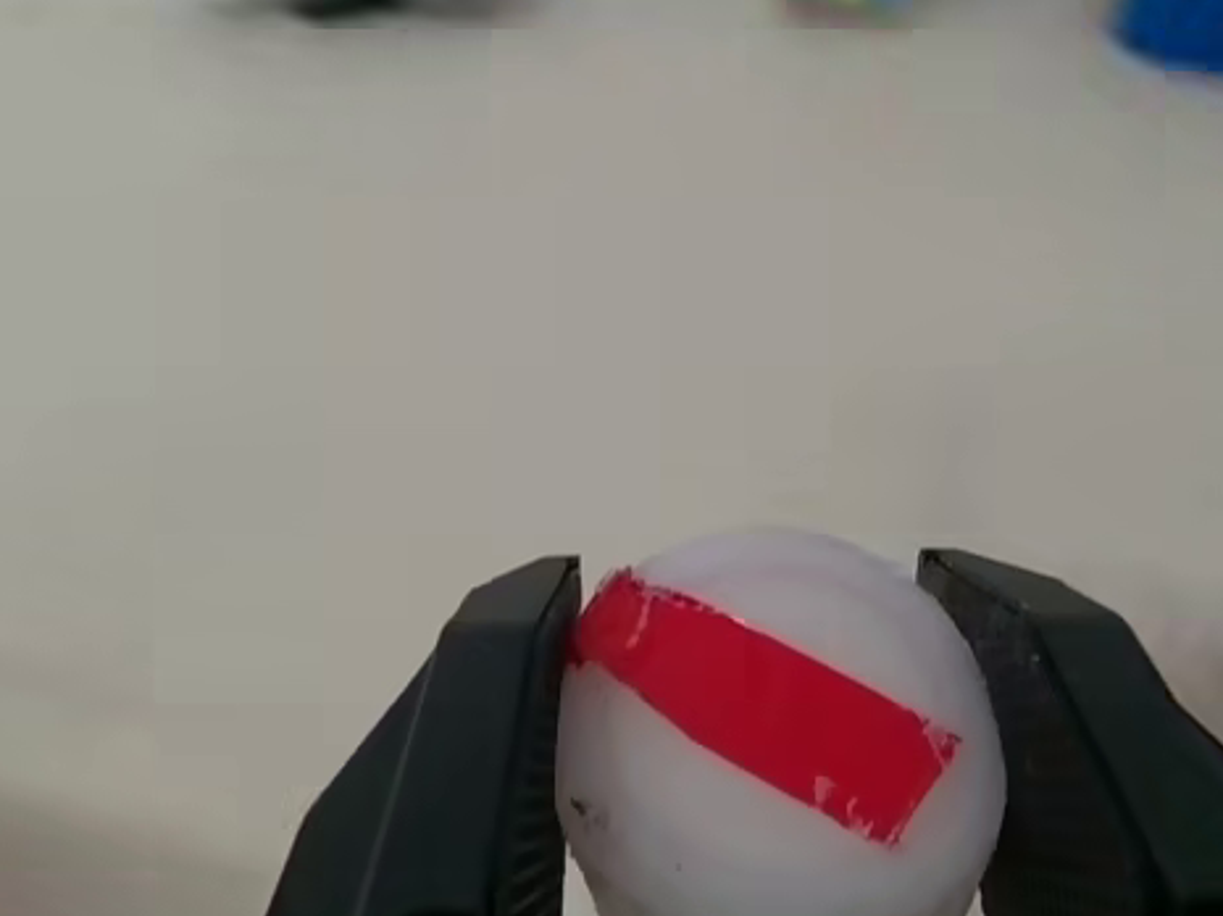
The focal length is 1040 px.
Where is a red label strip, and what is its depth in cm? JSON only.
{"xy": [808, 730], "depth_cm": 7.1}
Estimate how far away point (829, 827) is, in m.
0.070
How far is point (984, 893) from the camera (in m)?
0.085
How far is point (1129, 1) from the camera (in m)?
0.517
